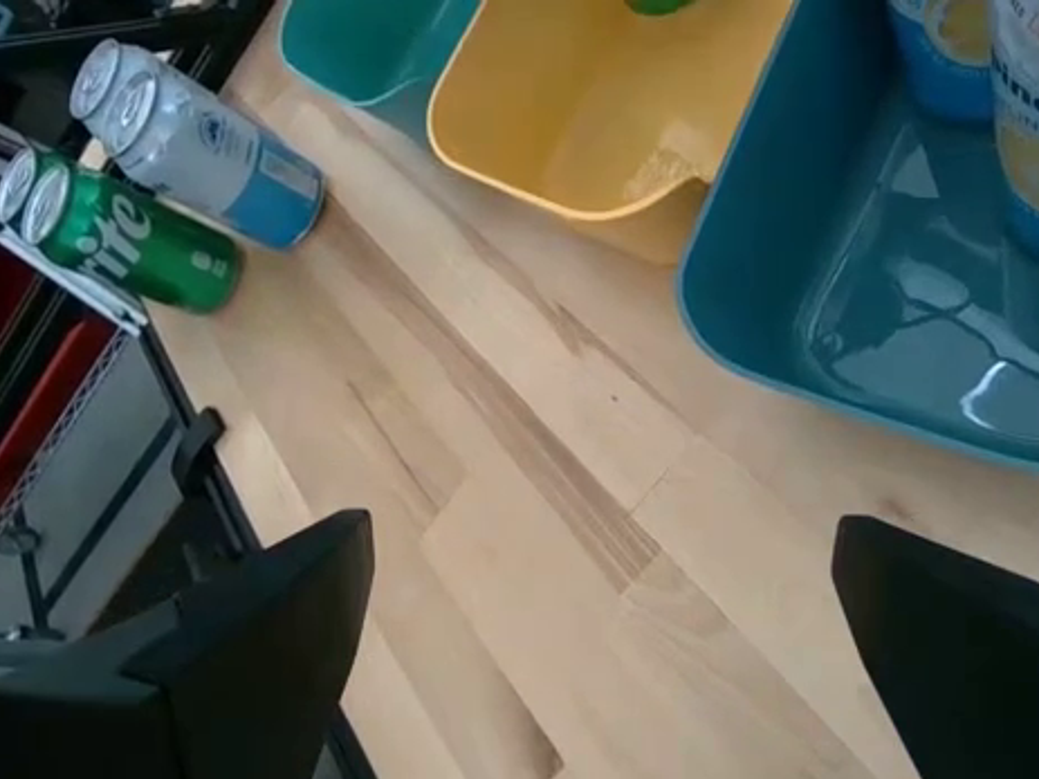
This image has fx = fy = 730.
How distant is the blue tray at x=865, y=295 from the yellow tray at x=591, y=93?
=> 7.2 in
The blue tray at x=865, y=295 or the blue soda can at x=191, y=149: which one is nearer the camera?
=> the blue tray
Width of the blue soda can at x=191, y=149 please.
=> 2.5 in
How far are the blue soda can at x=191, y=149 and the green can at x=108, y=234 from each other?
=> 3.4 in
